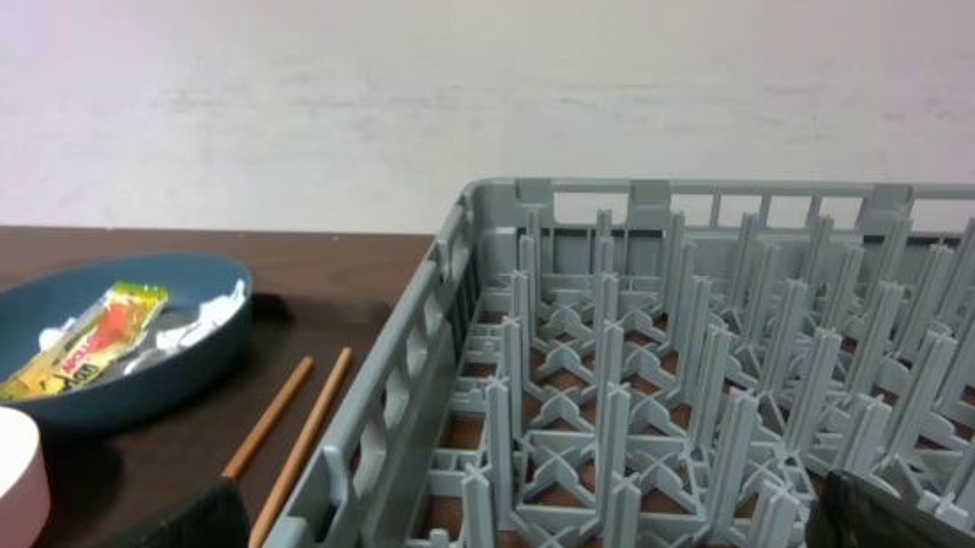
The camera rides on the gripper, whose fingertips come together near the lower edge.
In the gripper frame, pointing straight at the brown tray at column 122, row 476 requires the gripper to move down.
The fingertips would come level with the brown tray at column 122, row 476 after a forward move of 18.5 cm.
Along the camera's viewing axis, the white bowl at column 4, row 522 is 26.0 cm out.
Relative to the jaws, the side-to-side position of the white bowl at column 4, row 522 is 23.6 cm left.
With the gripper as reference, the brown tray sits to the left.
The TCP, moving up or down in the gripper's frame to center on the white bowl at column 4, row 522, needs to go 12.3 cm down.
